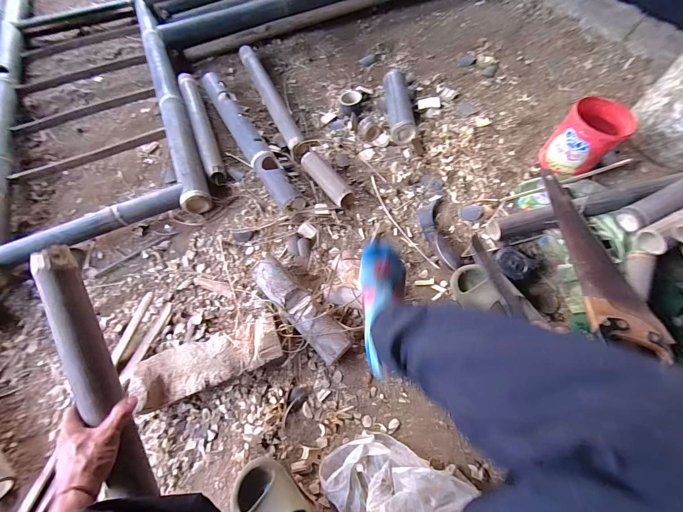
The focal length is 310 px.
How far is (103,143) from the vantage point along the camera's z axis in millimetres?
1018

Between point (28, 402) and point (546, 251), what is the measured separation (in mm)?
1202

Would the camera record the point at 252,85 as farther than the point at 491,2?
No

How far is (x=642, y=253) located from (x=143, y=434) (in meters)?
1.10

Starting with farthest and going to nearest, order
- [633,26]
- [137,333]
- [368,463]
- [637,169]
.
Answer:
[633,26] → [637,169] → [137,333] → [368,463]

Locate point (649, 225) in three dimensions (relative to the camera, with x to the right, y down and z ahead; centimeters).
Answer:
(67.0, -6.6, 67.1)

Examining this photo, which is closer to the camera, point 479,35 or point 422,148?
point 422,148

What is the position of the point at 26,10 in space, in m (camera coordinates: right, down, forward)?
(-1.368, -1.066, 1.339)

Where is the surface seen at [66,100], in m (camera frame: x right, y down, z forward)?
(-0.981, -0.556, 1.102)

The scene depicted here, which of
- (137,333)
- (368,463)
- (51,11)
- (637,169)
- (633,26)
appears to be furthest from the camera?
(51,11)

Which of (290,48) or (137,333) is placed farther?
(290,48)

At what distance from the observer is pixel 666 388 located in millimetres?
194

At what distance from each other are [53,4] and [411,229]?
1.96 meters

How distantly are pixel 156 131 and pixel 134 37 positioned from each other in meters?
0.64

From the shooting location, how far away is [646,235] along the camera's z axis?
0.67 m

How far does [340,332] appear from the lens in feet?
2.06

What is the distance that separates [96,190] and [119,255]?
0.28 metres

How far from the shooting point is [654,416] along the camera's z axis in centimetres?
18.6

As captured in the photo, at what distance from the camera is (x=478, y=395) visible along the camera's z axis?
307mm

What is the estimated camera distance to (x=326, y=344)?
0.62 metres

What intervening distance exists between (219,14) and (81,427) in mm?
1319

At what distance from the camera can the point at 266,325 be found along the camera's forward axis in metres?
0.65

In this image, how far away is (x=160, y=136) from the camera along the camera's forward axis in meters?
0.99
